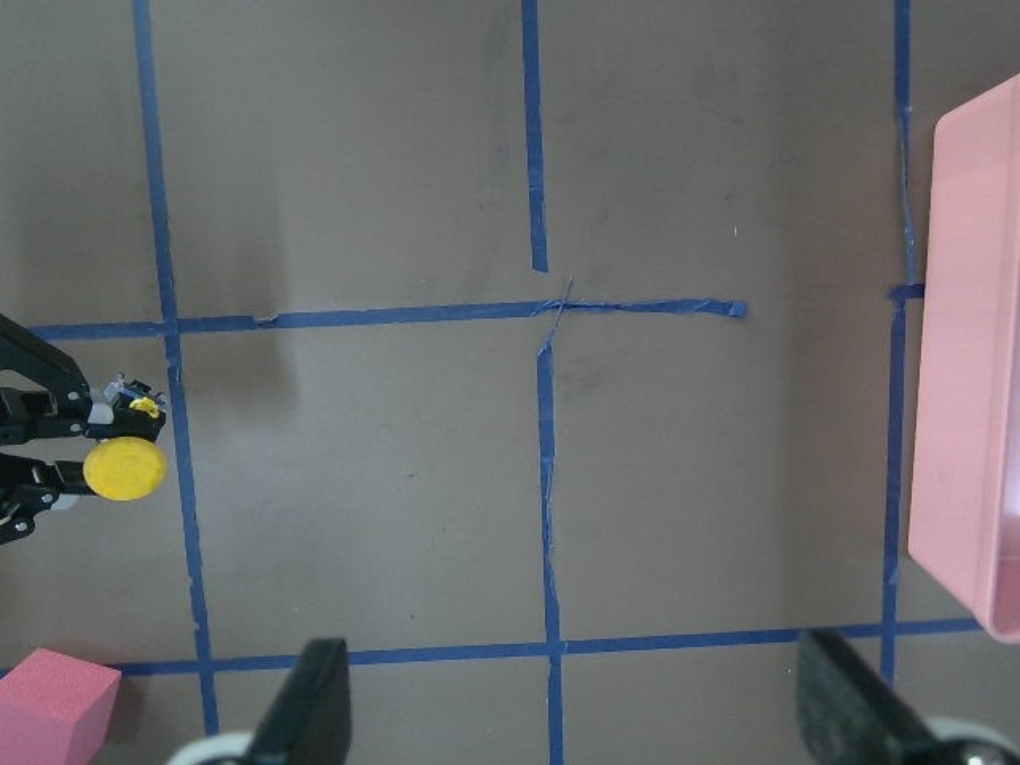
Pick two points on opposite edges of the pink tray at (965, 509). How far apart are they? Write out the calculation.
True span ≈ 29.8 cm
Edge pixels: (964, 105), (964, 603)
Span in pixels = 603 - 105 = 498 px
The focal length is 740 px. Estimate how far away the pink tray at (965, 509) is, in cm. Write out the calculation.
Distance = focal length × true span / span in pixels = 740 × 29.8 / 498 = 44.3 cm
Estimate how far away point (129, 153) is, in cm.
47.0
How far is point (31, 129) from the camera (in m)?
0.467
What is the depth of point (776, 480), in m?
0.503
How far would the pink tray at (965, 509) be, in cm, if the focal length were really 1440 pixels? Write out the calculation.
Distance = focal length × true span / span in pixels = 1440 × 29.8 / 498 = 86.2 cm
